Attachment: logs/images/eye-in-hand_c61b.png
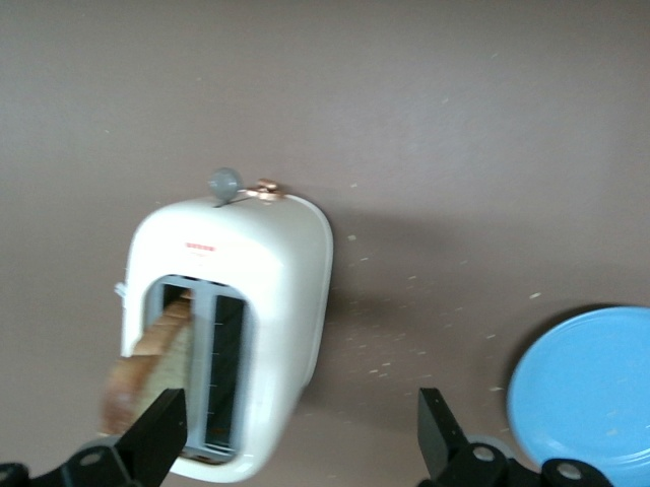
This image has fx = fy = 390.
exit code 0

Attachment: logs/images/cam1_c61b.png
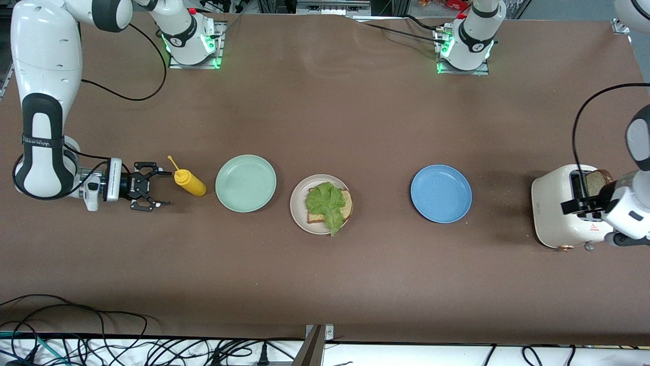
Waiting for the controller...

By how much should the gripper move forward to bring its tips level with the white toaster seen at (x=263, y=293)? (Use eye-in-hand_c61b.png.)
10.9cm
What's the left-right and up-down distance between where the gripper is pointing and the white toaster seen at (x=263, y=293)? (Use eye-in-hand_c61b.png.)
left 3.5cm and up 2.1cm
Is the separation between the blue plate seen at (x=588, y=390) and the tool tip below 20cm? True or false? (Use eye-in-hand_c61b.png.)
false
